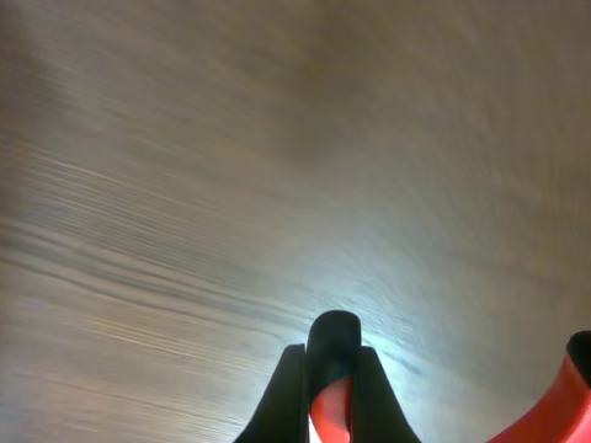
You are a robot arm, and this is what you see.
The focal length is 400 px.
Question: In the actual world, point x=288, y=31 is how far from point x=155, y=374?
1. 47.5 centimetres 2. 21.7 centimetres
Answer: 2

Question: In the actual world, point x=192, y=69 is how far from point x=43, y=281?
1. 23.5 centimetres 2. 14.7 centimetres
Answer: 2

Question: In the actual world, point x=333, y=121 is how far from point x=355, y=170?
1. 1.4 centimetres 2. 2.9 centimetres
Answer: 2

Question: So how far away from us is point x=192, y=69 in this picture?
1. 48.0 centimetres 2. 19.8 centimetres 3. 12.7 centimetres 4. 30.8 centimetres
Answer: 2

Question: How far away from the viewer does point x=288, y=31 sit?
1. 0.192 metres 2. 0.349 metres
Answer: 1

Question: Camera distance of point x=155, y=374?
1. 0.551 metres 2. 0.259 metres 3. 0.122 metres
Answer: 2

